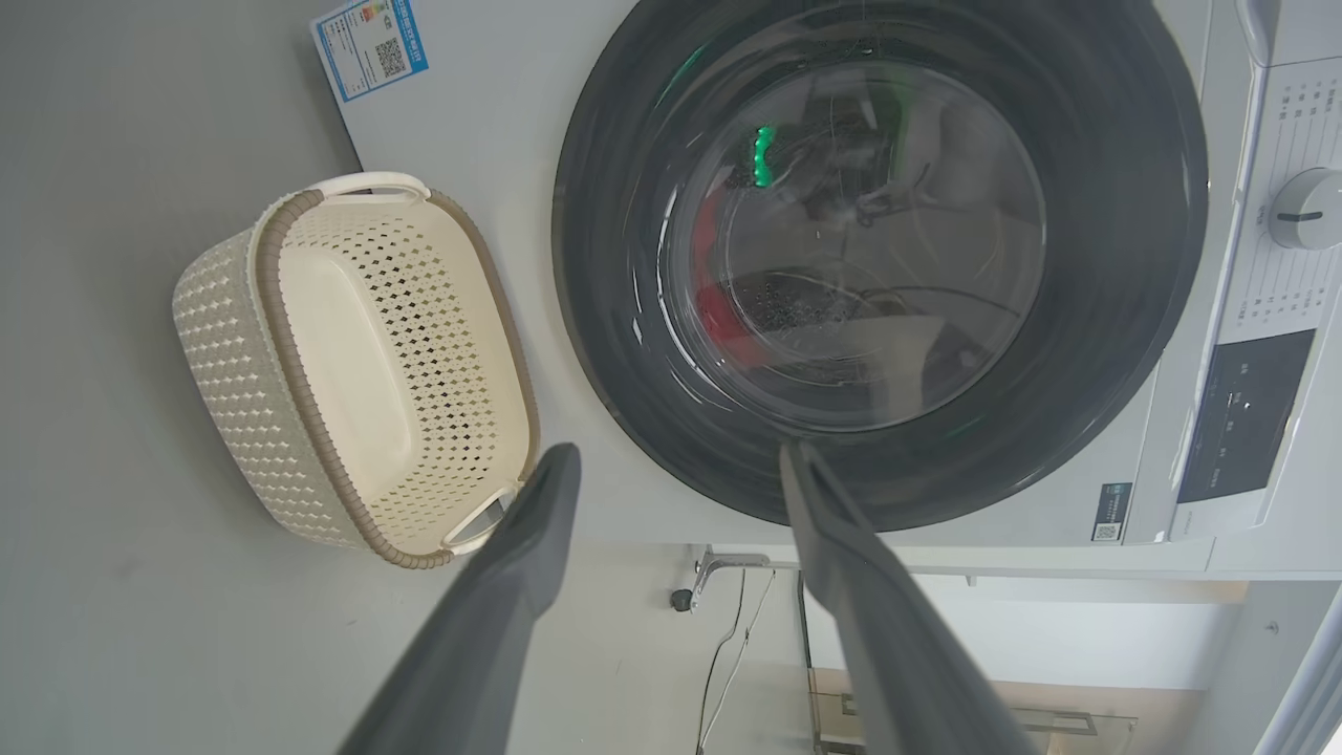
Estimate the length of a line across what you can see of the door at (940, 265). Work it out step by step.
True size ≈ 45.6 cm
Endpoints: (555, 265), (1196, 265)
Size in the image = 1196 - 555 = 641 px
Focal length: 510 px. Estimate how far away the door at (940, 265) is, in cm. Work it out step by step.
Depth = focal length × true size / size in the image = 510 × 45.6 / 641 = 36.3 cm
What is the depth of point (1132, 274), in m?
0.341
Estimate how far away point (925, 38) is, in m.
0.347
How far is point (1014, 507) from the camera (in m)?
0.454
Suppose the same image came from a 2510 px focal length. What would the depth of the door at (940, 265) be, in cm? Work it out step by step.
Depth = focal length × true size / size in the image = 2510 × 45.6 / 641 = 178.6 cm
